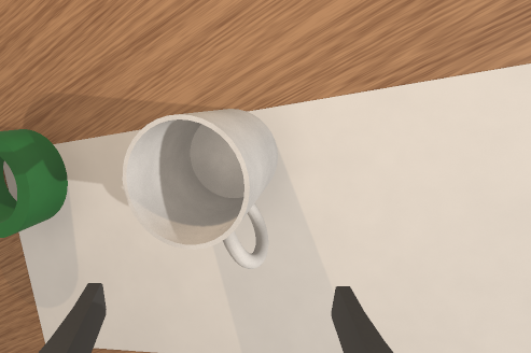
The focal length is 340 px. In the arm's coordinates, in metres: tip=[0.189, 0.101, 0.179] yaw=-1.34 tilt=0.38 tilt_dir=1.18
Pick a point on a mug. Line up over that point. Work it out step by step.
Mug: at (201, 180)
Where the gripper would land: (288, 175)
Offset right in the image ≈ -0.079 m
Offset up in the image ≈ -0.011 m
Image right, in the arm's axes = (cos(yaw), sin(yaw)) = (cos(-1.34), sin(-1.34)) = (0.229, -0.973)
Image up, in the arm's axes = (-sin(yaw), cos(yaw)) = (0.973, 0.229)
Move = offset right × image right + offset up × image up = -0.079 × (0.229, -0.973) + (-0.011) × (0.973, 0.229) = (-0.029, 0.074) m
Goal = tip + move = (0.189, 0.101) + (-0.029, 0.074) = (0.160, 0.175) m
Distance to move = √((-0.029)² + 0.074²) = 0.079 m
Lined up before the move (within 0.02 m)? 0.079 ≥ 0.02, so no
